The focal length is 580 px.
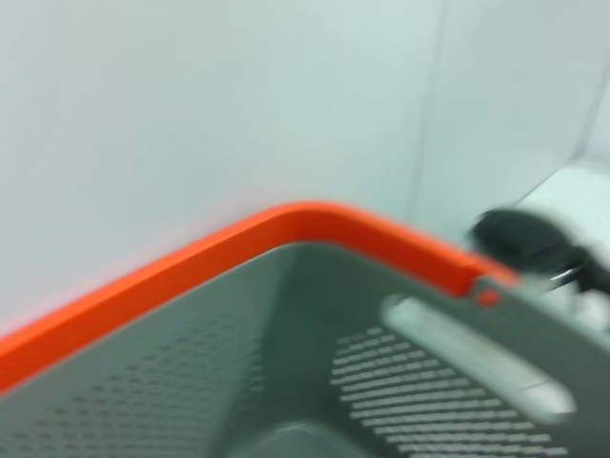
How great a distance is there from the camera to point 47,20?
0.210 meters

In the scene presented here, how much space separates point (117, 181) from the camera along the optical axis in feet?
0.873

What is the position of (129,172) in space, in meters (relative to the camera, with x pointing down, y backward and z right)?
(-0.028, -0.268, -0.078)

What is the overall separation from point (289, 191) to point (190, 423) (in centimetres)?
15.9

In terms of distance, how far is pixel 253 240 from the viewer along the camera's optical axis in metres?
0.331

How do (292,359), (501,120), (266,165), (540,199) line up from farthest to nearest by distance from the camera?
(540,199) → (501,120) → (292,359) → (266,165)

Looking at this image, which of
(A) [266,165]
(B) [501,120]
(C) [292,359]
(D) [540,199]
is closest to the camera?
(A) [266,165]

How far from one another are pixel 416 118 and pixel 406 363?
18.3 centimetres

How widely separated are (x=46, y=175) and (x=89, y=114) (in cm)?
3.0

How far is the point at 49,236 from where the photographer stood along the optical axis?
25.3 centimetres

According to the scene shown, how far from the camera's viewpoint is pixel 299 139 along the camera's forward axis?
34.8 centimetres

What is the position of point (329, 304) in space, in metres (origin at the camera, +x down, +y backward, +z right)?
(0.046, -0.374, 0.020)

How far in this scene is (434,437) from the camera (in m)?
0.377

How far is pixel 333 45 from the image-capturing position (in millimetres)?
330

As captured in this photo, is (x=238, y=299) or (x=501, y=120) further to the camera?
(x=501, y=120)

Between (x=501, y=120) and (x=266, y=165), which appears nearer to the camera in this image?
(x=266, y=165)

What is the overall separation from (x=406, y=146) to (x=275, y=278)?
159 millimetres

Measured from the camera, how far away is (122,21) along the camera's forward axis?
0.232 metres

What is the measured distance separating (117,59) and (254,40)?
2.93 inches

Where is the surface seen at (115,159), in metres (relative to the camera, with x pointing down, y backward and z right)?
(-0.033, -0.260, -0.082)

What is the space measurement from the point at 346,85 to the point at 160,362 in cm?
19.6

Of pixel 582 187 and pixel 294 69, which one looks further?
pixel 582 187

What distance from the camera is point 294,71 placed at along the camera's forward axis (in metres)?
0.317
